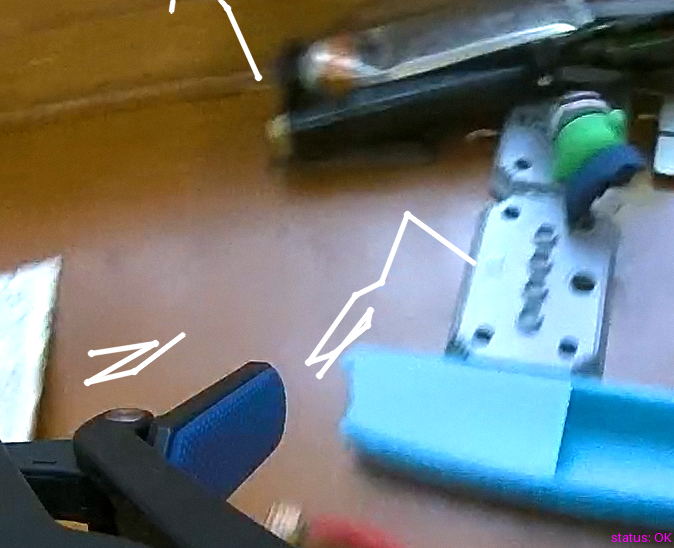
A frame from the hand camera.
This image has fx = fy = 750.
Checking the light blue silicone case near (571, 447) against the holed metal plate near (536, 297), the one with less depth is the light blue silicone case.
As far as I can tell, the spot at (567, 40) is 0.235 m from the camera.
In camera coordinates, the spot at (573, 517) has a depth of 0.174 m.
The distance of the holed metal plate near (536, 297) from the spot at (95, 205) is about 0.169 m.
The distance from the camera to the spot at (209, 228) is 0.258 m.
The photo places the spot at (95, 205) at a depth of 0.277 m.
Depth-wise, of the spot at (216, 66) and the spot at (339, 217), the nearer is the spot at (339, 217).
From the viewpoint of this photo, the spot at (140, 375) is 0.226 m away.
